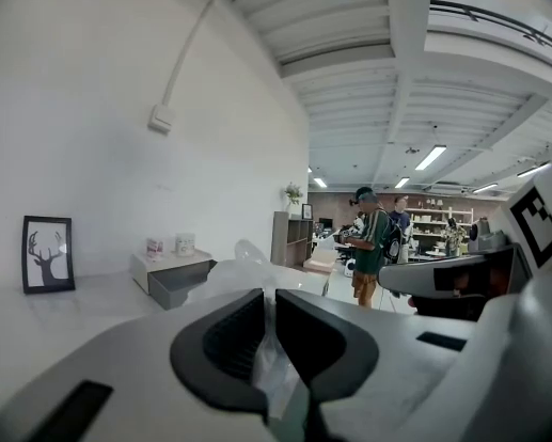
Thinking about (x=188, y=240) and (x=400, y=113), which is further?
(x=400, y=113)

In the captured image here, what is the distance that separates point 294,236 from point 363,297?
1.031 m

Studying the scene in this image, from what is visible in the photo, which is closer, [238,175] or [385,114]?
[238,175]

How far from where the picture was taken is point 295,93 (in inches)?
62.03

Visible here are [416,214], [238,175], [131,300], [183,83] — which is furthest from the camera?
[416,214]

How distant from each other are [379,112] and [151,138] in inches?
100.90

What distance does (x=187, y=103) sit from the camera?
0.546 metres

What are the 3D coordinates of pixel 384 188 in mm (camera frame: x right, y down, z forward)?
(3033, -873, 3974)

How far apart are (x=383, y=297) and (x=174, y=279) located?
292.5 centimetres

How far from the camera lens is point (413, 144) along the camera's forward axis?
7.164ft

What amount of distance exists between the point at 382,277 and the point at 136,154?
0.709 m

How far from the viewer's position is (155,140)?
0.468 meters

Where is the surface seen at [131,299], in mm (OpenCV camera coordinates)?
(-366, 208, 308)

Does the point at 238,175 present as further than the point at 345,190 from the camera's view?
No

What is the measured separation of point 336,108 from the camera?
6.062ft

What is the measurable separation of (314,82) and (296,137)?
69.8cm

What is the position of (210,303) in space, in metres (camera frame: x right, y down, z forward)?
(-0.035, 0.046, 0.080)

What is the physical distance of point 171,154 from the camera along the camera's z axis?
0.537 m

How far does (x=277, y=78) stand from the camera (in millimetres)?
1185

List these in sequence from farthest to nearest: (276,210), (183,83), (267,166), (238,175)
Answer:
(276,210)
(267,166)
(238,175)
(183,83)

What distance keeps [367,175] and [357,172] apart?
0.346 metres

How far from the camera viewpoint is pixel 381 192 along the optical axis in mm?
4022

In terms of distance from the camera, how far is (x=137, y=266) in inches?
14.97
